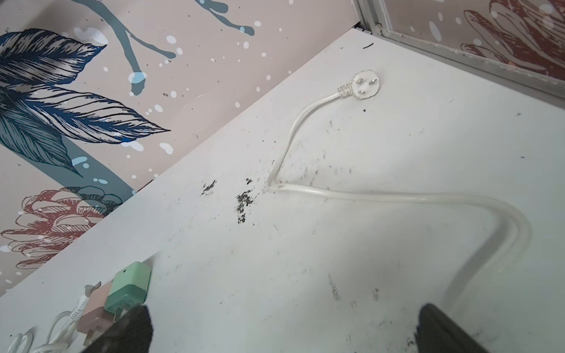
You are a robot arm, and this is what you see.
Question: What distance separates the surface at (x=480, y=217) from the camera?
Answer: 0.192 m

Question: i need the depth for the surface at (x=70, y=80)
Answer: 0.443 m

Question: Which is closer to where the photo was taken from, the surface at (x=470, y=258) or the surface at (x=234, y=240)?
Answer: The surface at (x=470, y=258)

Question: Is the surface at (x=348, y=37) more than 0.9 m from where the picture was taken? (yes/no)
Answer: No

